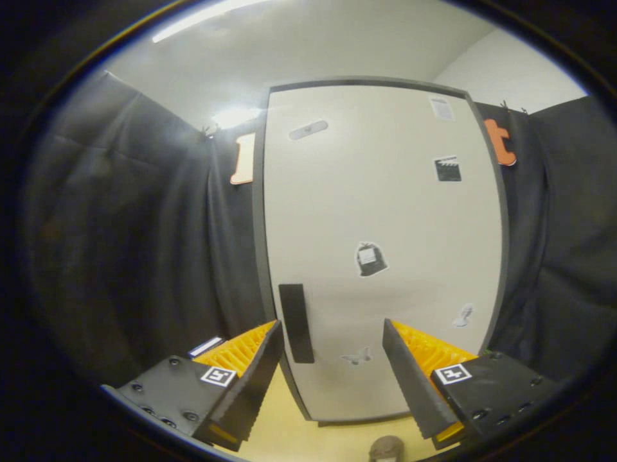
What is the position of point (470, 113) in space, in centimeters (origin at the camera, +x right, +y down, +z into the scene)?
(25.4, -23.3, 21.5)

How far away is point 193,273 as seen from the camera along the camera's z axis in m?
0.820

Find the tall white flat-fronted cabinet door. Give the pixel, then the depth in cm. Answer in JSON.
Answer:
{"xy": [382, 250], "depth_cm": 24.3}

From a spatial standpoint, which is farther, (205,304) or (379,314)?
(205,304)

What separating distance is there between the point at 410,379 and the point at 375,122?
0.311 m

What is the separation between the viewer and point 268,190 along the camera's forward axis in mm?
262

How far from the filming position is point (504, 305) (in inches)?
22.36

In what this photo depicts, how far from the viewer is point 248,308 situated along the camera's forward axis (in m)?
0.830

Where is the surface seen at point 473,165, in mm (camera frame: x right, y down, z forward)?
(232, -115, 220)

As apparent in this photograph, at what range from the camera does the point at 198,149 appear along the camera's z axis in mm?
947

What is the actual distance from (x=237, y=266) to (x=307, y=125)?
748mm

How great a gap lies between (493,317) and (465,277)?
0.409 feet

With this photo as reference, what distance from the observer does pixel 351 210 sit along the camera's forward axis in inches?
9.74

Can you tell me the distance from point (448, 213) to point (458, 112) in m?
0.204

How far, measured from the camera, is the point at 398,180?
0.783 feet

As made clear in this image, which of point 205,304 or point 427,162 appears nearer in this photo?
point 427,162

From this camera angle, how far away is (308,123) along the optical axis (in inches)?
9.99
